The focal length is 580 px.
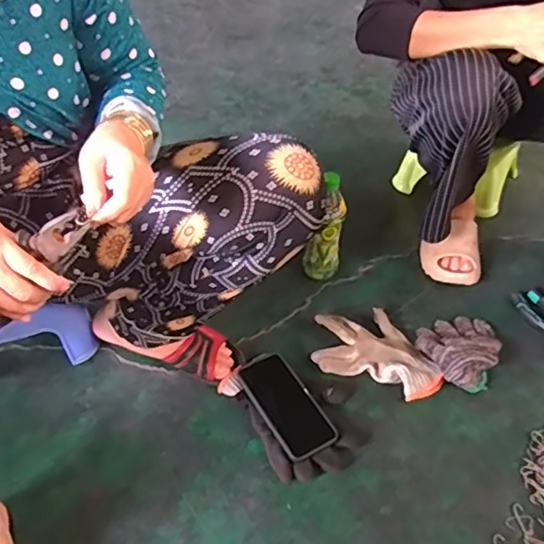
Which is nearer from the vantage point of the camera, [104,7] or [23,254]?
[23,254]

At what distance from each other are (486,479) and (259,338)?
411 mm

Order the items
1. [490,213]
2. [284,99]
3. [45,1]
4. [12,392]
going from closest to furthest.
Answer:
[45,1] < [12,392] < [490,213] < [284,99]

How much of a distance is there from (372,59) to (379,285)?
89.9cm

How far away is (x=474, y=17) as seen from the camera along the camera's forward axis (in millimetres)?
840

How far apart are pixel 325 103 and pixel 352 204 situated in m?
0.403

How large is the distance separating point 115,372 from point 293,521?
14.34 inches

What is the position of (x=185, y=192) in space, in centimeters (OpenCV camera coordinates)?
(-10.4, -9.6, 69.7)

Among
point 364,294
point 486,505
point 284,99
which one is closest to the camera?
point 486,505

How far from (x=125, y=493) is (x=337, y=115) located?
1.096 metres

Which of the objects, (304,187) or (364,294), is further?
(364,294)

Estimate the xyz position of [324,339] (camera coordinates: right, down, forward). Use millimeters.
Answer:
(89, 115, 986)

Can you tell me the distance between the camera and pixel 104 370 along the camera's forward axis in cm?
93.9

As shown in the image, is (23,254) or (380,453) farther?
(380,453)

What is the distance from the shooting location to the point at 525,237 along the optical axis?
3.928 feet

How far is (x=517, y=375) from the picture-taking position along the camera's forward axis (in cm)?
95.2

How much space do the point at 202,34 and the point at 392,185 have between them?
93.7 centimetres

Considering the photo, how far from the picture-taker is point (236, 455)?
83.8cm

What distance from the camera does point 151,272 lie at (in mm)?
746

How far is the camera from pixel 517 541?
76.6 cm

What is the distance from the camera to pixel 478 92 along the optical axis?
802 mm

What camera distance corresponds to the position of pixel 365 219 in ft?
4.243

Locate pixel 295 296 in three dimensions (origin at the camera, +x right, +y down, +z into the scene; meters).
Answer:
(0.043, 0.045, 1.056)
